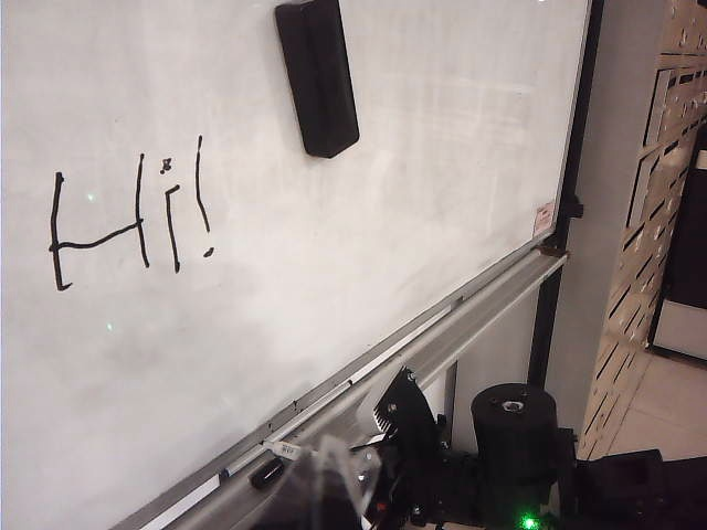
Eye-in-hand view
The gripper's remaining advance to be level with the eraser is 36.6cm.
